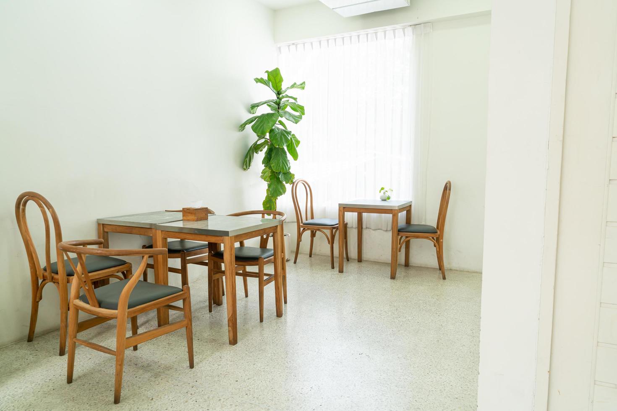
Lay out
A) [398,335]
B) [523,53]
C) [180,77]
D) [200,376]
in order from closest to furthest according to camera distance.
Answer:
[523,53], [200,376], [398,335], [180,77]

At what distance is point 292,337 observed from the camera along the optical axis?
105 inches

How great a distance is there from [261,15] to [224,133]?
5.92 feet

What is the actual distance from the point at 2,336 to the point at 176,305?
120 cm

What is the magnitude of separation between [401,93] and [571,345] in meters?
3.84

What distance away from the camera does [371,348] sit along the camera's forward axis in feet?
8.22

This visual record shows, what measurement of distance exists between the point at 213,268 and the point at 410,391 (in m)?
1.85

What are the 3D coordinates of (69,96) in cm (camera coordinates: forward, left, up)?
(289, 179, 81)

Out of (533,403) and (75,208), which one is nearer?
(533,403)

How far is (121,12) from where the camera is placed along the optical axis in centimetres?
323

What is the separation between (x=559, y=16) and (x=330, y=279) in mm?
3336

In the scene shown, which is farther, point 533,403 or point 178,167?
point 178,167

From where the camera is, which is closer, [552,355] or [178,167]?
[552,355]

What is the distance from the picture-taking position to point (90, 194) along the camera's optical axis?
305 centimetres

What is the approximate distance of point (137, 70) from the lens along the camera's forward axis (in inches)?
134

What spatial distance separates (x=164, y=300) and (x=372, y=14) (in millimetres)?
4052

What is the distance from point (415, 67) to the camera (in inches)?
175

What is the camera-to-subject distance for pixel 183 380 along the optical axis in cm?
213

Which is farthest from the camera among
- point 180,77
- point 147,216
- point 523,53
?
point 180,77

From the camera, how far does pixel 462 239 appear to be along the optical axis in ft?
14.4

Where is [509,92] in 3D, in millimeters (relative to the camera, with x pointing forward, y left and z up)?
(1145, -595, 334)

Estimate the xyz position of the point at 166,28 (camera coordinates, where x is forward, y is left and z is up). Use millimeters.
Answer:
(3662, 1344, 1678)

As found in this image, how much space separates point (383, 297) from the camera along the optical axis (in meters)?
3.52
